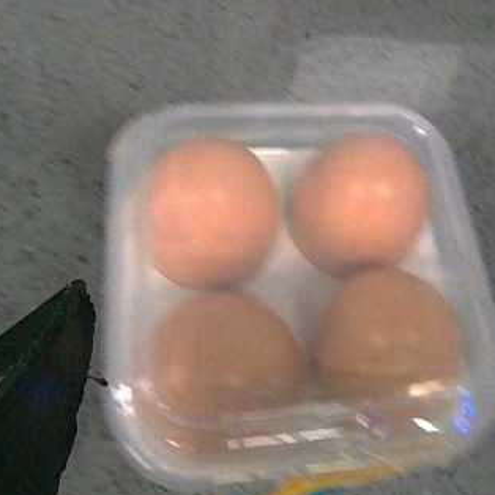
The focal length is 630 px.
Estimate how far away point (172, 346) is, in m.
0.146
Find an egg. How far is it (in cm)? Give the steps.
Location: (361, 196)
Opposite edges: (290, 205), (429, 205)
Apparent size = 429 − 290 = 139 px
Actual size ≈ 4.0 cm
Depth = focal length × actual size ÷ apparent size = 630 × 4.0 ÷ 139 = 18.1 cm
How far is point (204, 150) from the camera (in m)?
0.167
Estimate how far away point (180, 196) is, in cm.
16.1
